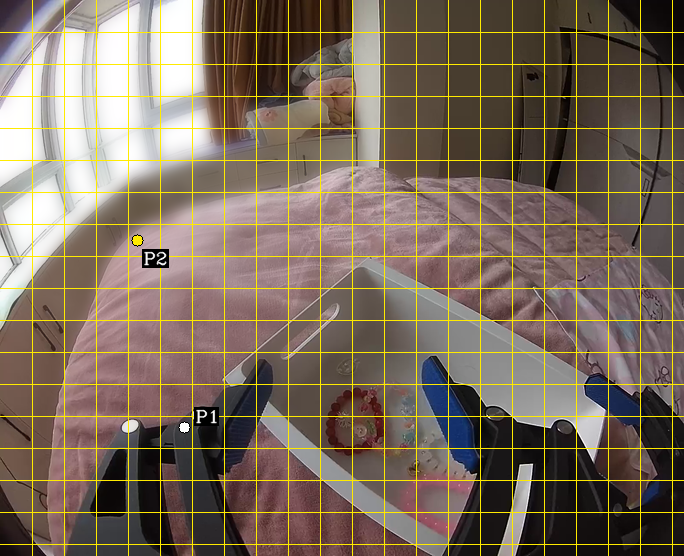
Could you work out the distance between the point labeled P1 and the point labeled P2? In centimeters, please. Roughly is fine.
66
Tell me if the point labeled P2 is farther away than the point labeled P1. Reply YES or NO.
YES
